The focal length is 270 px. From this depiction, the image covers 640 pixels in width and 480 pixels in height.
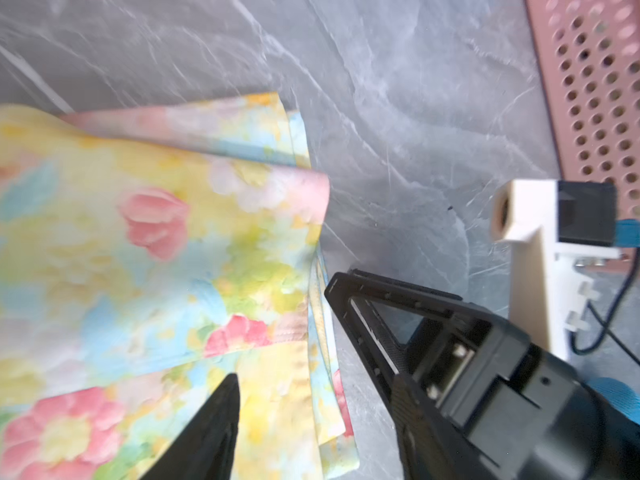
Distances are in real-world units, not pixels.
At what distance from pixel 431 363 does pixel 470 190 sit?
0.602 feet

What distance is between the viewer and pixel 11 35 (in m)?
0.145

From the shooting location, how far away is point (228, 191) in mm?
145

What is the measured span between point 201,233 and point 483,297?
9.88 inches

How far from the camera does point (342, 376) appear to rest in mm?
207

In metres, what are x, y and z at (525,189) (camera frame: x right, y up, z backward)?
(0.107, 0.025, -0.140)

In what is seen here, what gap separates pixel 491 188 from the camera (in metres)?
0.264

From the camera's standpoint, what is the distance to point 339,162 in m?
0.209

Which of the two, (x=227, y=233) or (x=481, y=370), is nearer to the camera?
(x=481, y=370)

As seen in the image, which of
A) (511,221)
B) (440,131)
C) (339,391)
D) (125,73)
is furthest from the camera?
(440,131)

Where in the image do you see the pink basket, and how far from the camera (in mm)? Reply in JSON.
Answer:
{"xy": [609, 103], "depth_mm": 254}

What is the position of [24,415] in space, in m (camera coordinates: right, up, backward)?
(-0.134, -0.074, -0.122)

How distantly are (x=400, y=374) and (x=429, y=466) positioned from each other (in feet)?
0.082

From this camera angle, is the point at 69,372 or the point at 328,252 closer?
the point at 69,372

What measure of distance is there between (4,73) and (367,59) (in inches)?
9.10

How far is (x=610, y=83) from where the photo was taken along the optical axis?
9.89 inches

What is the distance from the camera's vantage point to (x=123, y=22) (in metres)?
0.163

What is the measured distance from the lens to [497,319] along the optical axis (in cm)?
11.9
